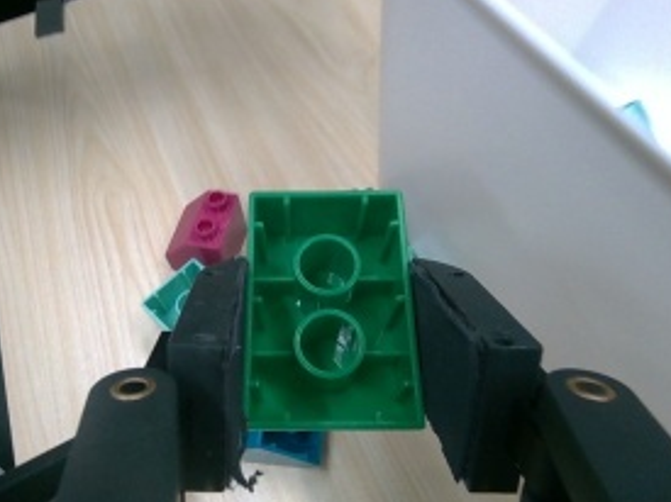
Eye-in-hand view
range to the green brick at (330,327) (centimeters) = 10.0
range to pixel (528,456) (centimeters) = 7.4
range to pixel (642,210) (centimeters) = 10.7
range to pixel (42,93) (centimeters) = 33.5
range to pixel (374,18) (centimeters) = 36.2
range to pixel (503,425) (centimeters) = 7.6
